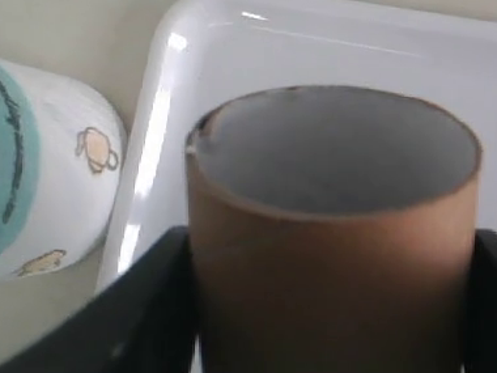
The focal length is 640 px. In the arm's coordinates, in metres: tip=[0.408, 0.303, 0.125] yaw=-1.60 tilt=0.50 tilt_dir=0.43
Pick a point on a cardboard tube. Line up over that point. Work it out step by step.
Cardboard tube: at (330, 330)
Spot straight below the gripper: (332, 275)
Error right in the picture ~ 0.008 m
Error up in the picture ~ -0.002 m
Picture right, in the arm's axes = (cos(yaw), sin(yaw)) = (cos(-1.60), sin(-1.60)) = (-0.029, -1.000)
Picture up, in the arm's axes = (-sin(yaw), cos(yaw)) = (1.000, -0.029)
Move = error right * picture right + error up * picture up = 0.008 * (-0.029, -1.000) + (-0.002) * (1.000, -0.029) = (-0.002, -0.008) m
Target = tip + move = (0.408, 0.303) + (-0.002, -0.008) = (0.406, 0.295) m
Length of the move = sqrt((-0.002)**2 + (-0.008)**2) = 0.008 m
Lined up to begin with (within 0.02 m)? 0.008 < 0.02, so yes
